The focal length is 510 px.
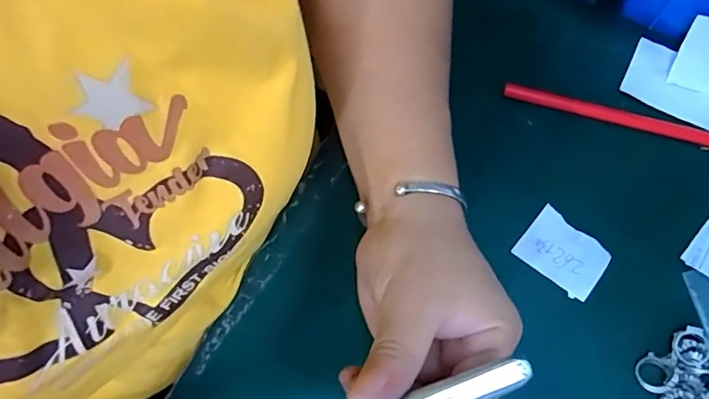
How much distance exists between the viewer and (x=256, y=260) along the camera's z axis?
0.315 metres

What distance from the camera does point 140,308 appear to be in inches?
8.69

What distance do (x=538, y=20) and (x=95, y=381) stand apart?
0.341 m

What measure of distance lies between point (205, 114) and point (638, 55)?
0.991 feet

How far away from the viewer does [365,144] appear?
0.843ft

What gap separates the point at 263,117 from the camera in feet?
0.651

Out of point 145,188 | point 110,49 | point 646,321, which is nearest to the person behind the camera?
point 110,49

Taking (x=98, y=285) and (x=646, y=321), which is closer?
(x=98, y=285)

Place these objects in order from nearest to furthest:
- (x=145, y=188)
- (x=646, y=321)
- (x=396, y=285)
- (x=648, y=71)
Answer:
(x=145, y=188) < (x=396, y=285) < (x=646, y=321) < (x=648, y=71)

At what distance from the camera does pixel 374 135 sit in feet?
0.822

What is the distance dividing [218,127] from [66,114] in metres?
0.047

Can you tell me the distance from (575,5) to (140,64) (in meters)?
0.314

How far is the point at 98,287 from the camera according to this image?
206 mm

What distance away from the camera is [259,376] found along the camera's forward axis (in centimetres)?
31.8

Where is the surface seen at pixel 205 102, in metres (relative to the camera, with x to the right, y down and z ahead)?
(-0.049, -0.032, 0.179)

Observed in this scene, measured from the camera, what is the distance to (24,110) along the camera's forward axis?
0.149 meters

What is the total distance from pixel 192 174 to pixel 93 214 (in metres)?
0.035

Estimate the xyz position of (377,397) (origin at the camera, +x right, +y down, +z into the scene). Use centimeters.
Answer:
(0.9, 7.0, 17.8)

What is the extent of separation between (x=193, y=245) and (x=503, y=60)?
0.243m

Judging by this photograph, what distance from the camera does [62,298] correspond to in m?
0.200

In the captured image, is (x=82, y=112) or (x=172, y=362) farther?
(x=172, y=362)

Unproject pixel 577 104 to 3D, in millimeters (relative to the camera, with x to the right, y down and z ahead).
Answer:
(149, -64, 325)

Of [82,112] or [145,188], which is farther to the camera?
[145,188]
